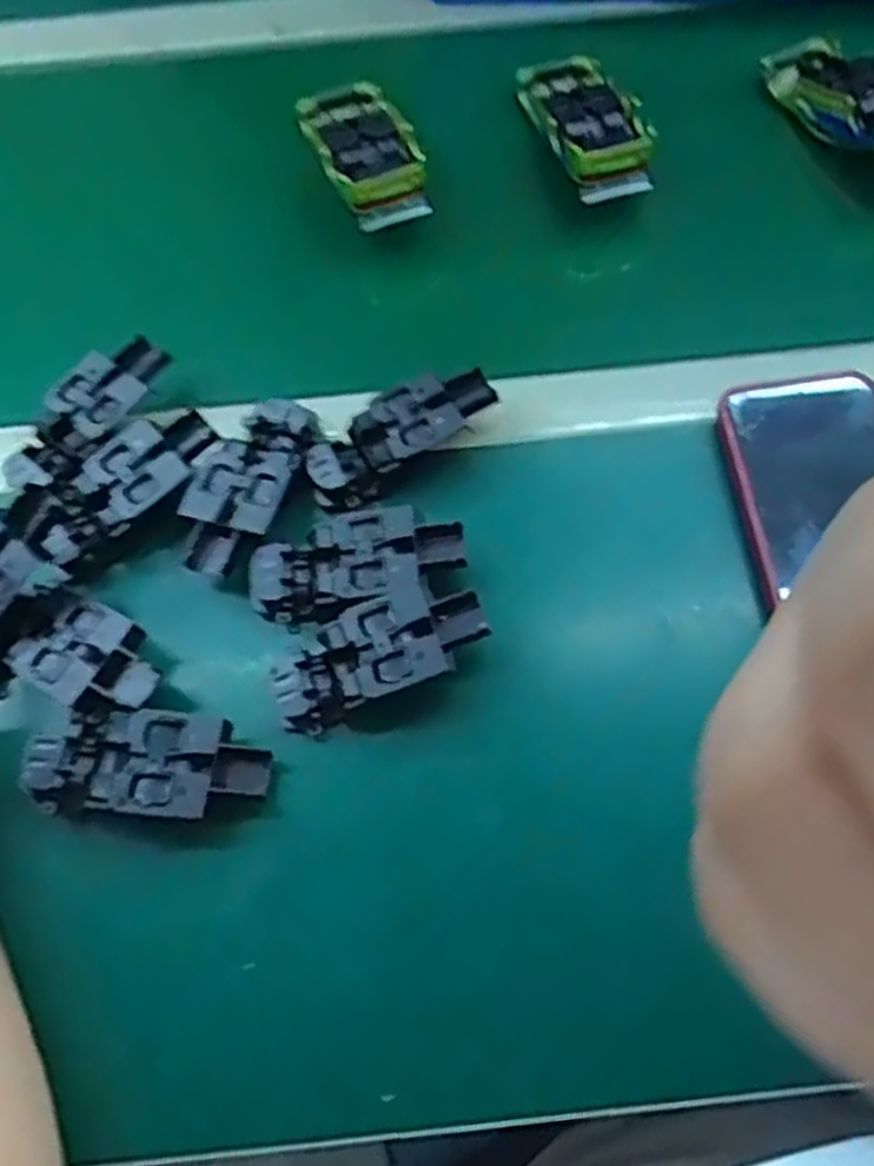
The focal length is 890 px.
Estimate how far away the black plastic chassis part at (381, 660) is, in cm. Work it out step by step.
Endpoints: (275, 700), (479, 601)
Real size ≈ 10.0 cm
Size in pixels = √((479 - 275)² + (700 - 601)²) = 227 px
Depth = focal length · real size / size in pixels = 890 · 10.0 / 227 = 39.2 cm
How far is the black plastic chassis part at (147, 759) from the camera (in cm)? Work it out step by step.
Endpoints: (23, 755), (273, 771)
Real size ≈ 10.6 cm
Size in pixels = √((273 - 23)² + (771 - 755)²) = 251 px
Depth = focal length · real size / size in pixels = 890 · 10.6 / 251 = 37.6 cm
